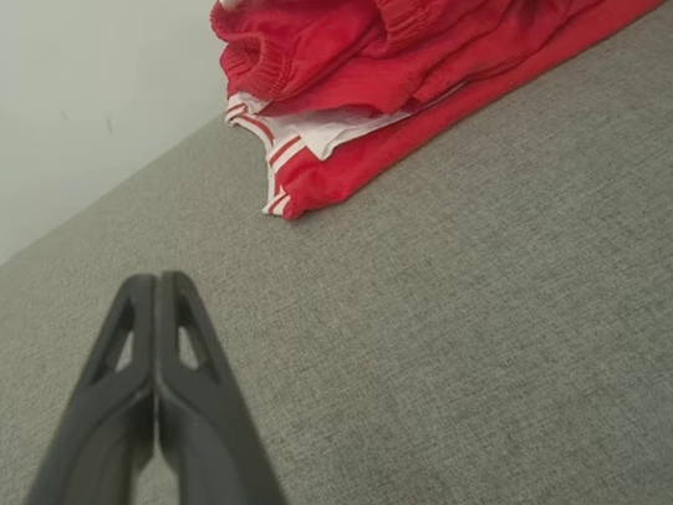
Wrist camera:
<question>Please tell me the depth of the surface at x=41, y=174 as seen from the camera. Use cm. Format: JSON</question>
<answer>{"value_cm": 55.0}</answer>
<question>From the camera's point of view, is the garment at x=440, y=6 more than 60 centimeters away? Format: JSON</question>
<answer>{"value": false}</answer>
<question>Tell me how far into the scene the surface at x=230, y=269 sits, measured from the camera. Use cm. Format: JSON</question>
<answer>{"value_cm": 28.0}</answer>
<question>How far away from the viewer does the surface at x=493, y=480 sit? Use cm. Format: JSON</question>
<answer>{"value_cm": 18.5}</answer>
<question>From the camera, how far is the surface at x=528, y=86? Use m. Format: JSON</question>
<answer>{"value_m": 0.281}</answer>
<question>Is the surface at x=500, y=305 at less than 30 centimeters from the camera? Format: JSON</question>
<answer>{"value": true}</answer>
